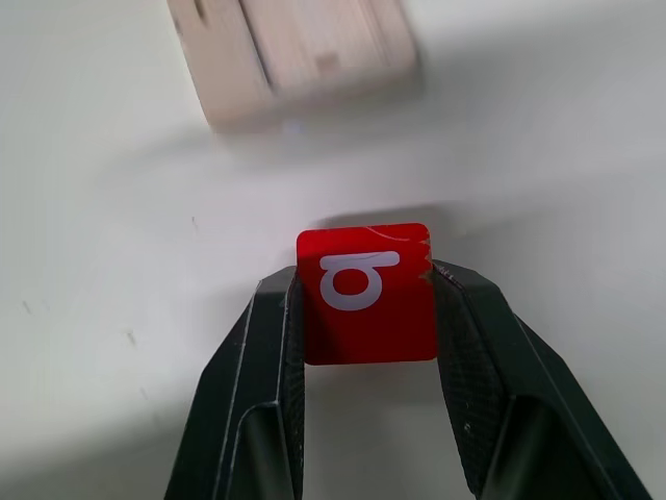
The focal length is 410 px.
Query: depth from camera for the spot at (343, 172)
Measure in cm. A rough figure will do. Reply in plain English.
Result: The z-distance from the camera to the spot at (343, 172) is 12 centimeters.
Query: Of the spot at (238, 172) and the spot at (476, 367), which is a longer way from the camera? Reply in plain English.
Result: Of the spot at (238, 172) and the spot at (476, 367), the one with the larger depth is the spot at (238, 172).
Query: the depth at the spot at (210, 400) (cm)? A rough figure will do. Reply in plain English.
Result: The photo places the spot at (210, 400) at a depth of 6 centimeters.
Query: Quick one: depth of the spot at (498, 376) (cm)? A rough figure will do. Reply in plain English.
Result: Along the camera's viewing axis, the spot at (498, 376) is 6 centimeters out.
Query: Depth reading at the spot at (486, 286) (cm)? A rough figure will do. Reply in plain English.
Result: The spot at (486, 286) appears at a camera distance of 8 centimeters.
